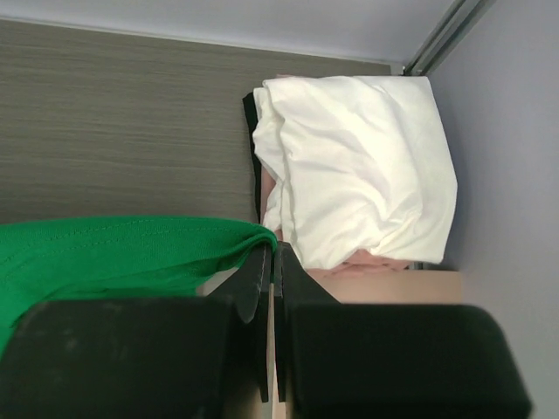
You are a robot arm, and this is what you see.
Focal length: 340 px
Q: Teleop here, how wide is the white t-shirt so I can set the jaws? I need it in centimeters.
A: Approx. 23.0 centimetres.
